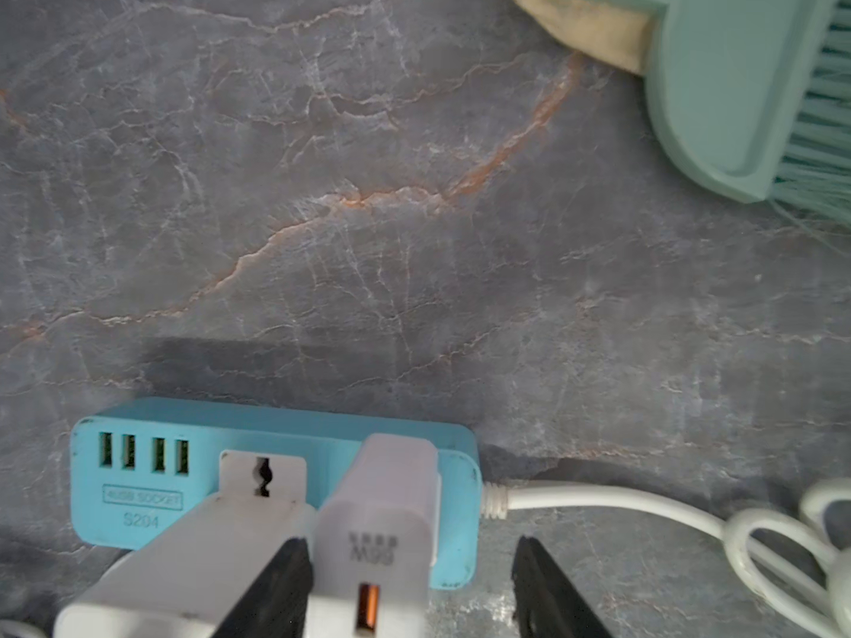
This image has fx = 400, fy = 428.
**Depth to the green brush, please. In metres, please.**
I'd estimate 0.138 metres.

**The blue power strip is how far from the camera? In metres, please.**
Around 0.151 metres.

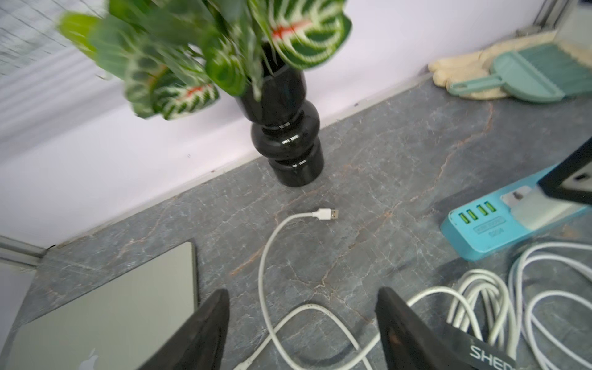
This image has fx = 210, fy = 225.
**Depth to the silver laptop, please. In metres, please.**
I'd estimate 0.289 metres.

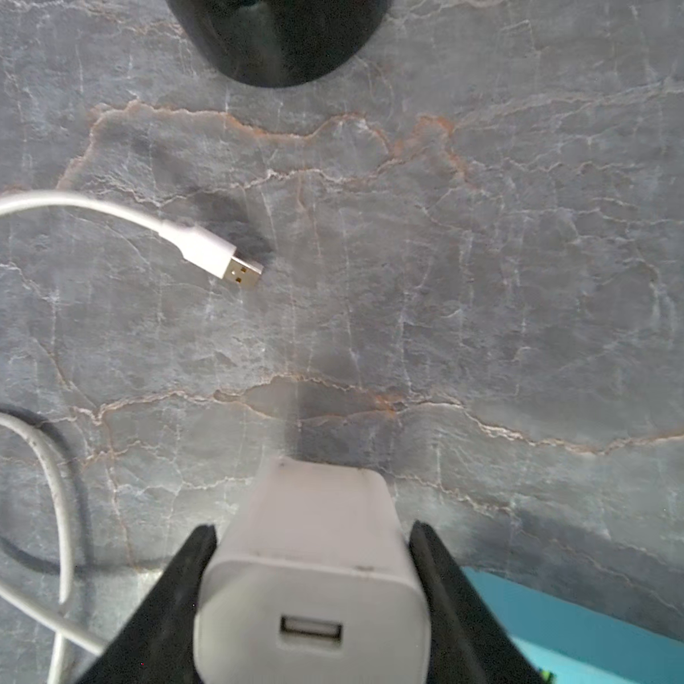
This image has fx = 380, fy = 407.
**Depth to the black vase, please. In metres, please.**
I'd estimate 0.131 metres.

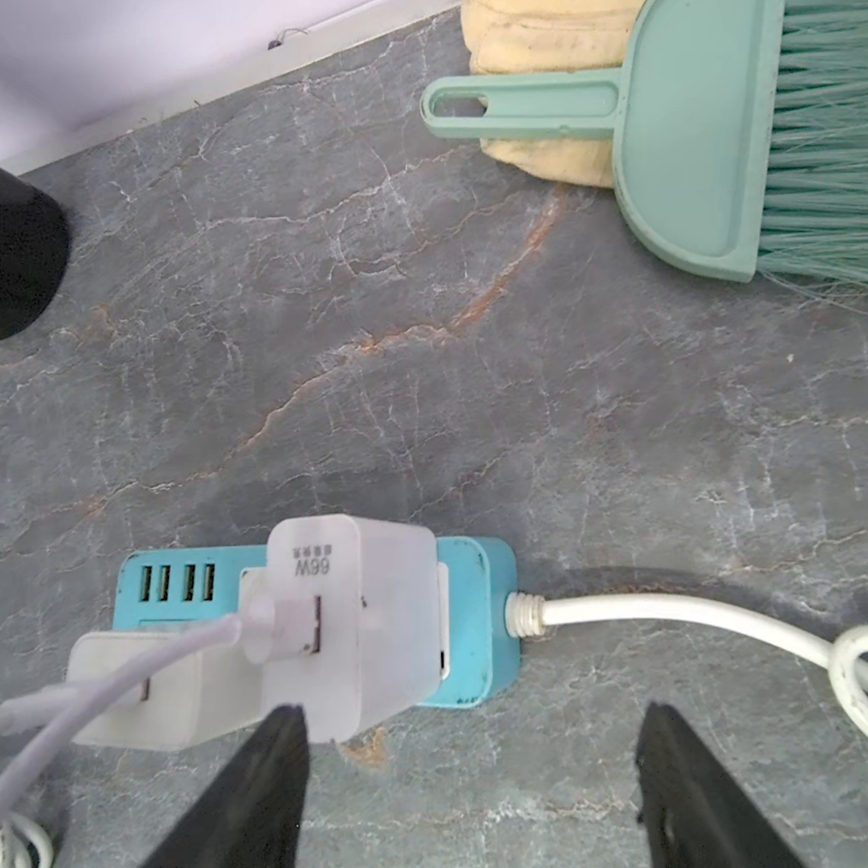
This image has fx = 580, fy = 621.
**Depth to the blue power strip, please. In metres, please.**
I'd estimate 0.222 metres.

